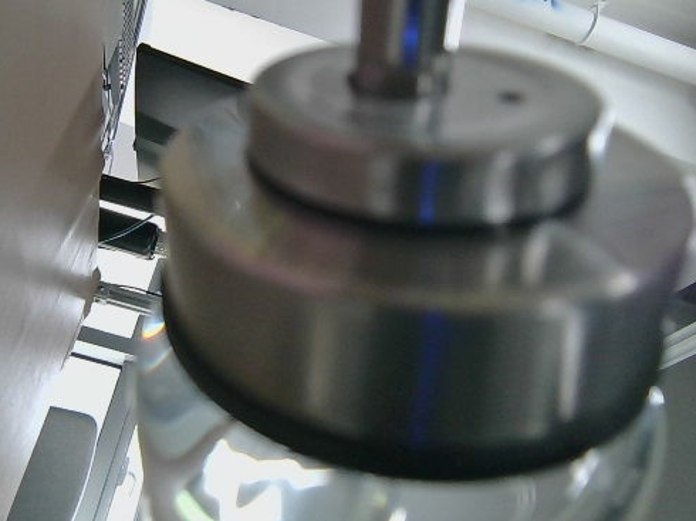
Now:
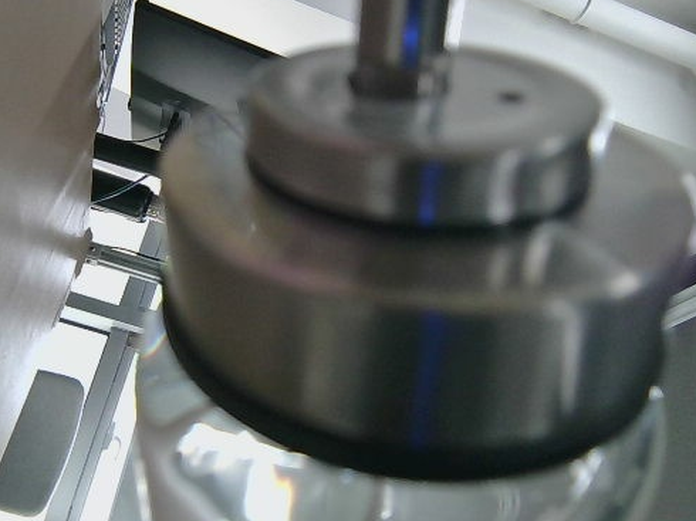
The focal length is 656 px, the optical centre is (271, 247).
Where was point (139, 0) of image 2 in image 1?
[141, 45]
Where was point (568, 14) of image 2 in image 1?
[573, 37]
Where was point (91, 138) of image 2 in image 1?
[97, 180]
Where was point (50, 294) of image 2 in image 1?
[58, 337]
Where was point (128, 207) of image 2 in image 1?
[136, 246]
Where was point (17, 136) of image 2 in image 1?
[19, 188]
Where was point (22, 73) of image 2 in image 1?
[22, 126]
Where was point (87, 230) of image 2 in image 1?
[95, 270]
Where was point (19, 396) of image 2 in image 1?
[29, 440]
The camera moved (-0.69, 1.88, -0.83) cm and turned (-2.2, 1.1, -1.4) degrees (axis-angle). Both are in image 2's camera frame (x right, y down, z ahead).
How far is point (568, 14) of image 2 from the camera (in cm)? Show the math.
Same point in image 1: (573, 37)
Lens distortion: small
Without the rotation = (573, 37) rotated by (2.2, -1.1, 1.4) degrees = (567, 18)
Shift in y = 18 − 14 = 4 px, too small to triangulate
Depth ≈ 238.0 cm
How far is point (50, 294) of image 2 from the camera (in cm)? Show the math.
Same point in image 1: (58, 337)
Lens distortion: small
Without the rotation = (58, 337) rotated by (2.2, -1.1, 1.4) degrees = (43, 307)
Shift in y = 307 − 294 = 13 px
Pixels from centre = 307 − 247 = 60 px
Depth = (focal length × move down − pixels from centre × move ahead) / shift = (656 × 1.88 − 60 × (-0.83)) / 13 = (1233.28 − (-49.8)) / 13 = 1283.08 / 13 = 98.7 cm
